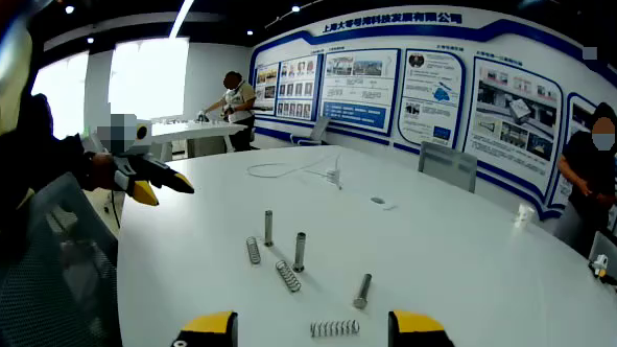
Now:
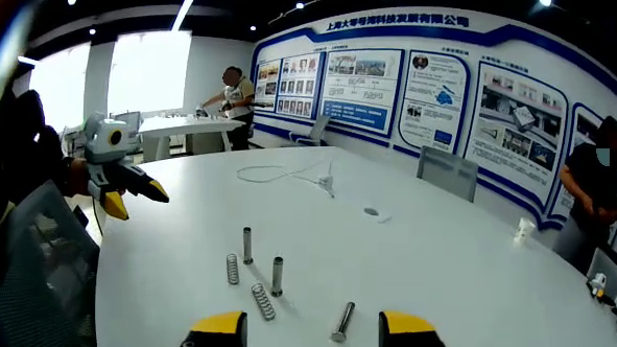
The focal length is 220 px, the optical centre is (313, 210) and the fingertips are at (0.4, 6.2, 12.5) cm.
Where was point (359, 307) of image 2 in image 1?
[375, 280]
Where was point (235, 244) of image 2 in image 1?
[254, 229]
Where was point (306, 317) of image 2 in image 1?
[328, 289]
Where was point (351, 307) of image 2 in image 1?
[368, 278]
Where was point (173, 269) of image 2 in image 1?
[195, 255]
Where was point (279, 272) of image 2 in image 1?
[301, 248]
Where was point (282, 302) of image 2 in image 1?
[305, 276]
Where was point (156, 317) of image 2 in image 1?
[182, 296]
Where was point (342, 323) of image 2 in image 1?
[362, 291]
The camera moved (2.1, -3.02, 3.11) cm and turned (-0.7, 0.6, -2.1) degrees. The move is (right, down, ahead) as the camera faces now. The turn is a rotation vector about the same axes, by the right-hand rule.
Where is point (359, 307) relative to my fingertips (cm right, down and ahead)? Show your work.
In image 1: (375, 280)
Lens distortion: too large to triangulate
Depth by eye ≈ 26.8 cm
Right of the camera ≈ 6.1 cm
Down from the camera ≈ 12.9 cm
From the fingertips = (right, down, depth) − fingertips = (6.1, 12.9, 26.8) − (0.4, 6.2, 12.5) = (5.7, 6.7, 14.3) cm
If I closed now, would that point be between the fingertips? no
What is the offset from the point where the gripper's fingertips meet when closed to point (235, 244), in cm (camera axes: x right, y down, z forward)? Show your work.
In image 1: (254, 229)
Lens distortion: small
With the camera's turn undone = (254, 229) rotated by (0.7, -0.6, 2.1) degrees = (251, 224)
Parallax in y = 224 − 244 = -20 px
Pixels from centre = 224 − 210 = 14 px
Depth = (focal length × move down − pixels from centre × move ahead) ÷ parallax = (220 × (-3.02) − 14 × 3.11) ÷ (-20) = (-664.4 − 43.54) ÷ (-20) = -707.94 ÷ (-20) = 35.4 cm
Right of the camera ≈ -13.3 cm
Down from the camera ≈ 5.7 cm
From the fingertips = (right, down, depth) − fingertips = (-13.3, 5.7, 35.4) − (0.4, 6.2, 12.5) = (-13.7, -0.5, 22.9) cm
If I closed now, would that point be between the fingertips? no
